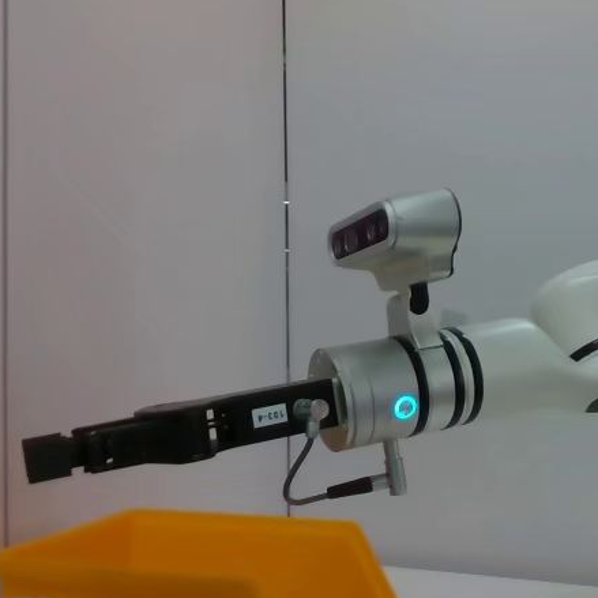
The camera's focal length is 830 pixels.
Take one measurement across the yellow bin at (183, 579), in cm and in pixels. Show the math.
Physical size ≈ 23.2 cm
Opposite edges: (2, 578), (386, 578)
Size in the image = 386 - 2 = 384 px
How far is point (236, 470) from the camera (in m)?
0.859
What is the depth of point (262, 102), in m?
0.920
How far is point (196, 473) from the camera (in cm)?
79.5
